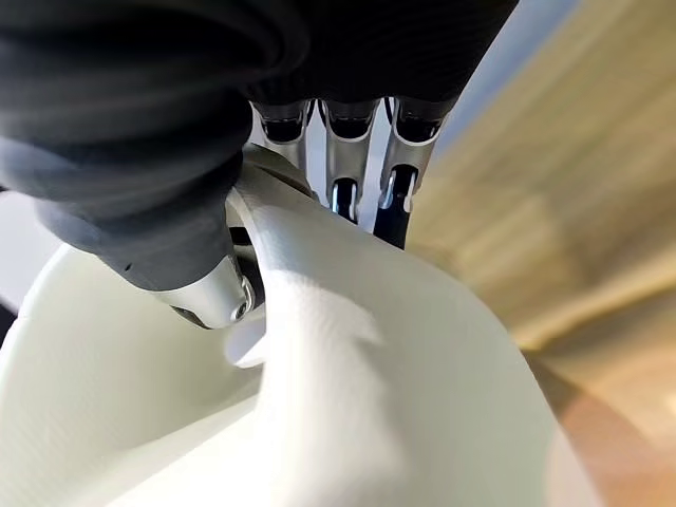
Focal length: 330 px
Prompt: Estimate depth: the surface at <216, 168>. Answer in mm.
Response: 66 mm

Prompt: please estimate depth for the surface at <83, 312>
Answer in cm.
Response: 11.5 cm

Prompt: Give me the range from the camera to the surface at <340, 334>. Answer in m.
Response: 0.059 m

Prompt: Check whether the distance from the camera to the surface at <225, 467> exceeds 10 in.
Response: no

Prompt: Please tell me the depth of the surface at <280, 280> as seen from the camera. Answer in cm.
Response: 6.7 cm

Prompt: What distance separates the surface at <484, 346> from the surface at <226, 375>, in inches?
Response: 4.2 in

